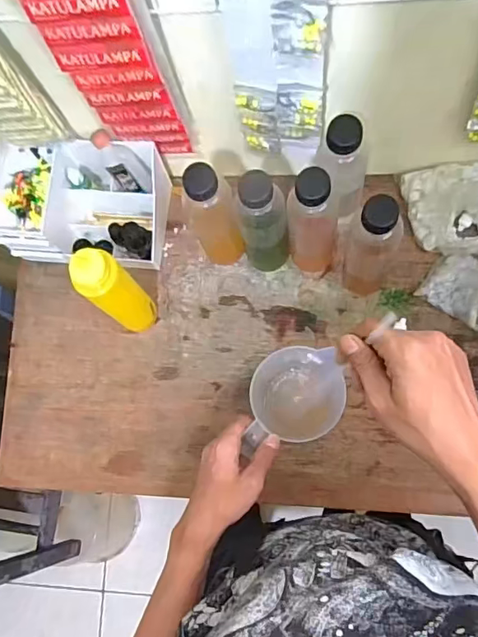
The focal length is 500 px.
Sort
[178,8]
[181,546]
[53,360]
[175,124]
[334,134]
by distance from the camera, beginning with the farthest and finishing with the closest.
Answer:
[53,360] → [175,124] → [334,134] → [178,8] → [181,546]

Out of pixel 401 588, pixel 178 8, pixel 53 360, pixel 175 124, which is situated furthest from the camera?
pixel 53 360

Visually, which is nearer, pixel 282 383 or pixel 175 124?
pixel 282 383

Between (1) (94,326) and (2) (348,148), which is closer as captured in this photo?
(2) (348,148)

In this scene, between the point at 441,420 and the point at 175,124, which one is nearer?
the point at 441,420

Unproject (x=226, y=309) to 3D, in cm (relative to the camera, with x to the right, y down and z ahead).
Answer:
(-1.6, -0.1, 77.4)

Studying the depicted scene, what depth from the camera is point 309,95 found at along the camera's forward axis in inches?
24.03

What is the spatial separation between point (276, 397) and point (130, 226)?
319mm

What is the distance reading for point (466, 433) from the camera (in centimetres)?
35.2

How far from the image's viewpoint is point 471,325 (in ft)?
2.271

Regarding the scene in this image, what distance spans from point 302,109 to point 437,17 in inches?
6.31

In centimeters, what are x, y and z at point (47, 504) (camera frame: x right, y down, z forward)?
(-43.1, 43.0, 107.7)

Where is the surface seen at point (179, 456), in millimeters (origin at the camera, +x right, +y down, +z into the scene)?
(-86, 211, 714)

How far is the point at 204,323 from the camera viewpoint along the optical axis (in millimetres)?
770

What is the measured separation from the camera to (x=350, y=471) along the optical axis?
0.678m

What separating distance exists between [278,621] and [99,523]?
122.4 cm

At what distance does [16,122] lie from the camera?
673mm

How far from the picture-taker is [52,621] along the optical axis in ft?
4.246

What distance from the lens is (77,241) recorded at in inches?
31.97

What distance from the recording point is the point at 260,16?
0.524m

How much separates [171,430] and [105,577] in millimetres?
897

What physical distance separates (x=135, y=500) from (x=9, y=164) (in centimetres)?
98.2

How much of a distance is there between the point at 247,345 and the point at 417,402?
0.413 meters
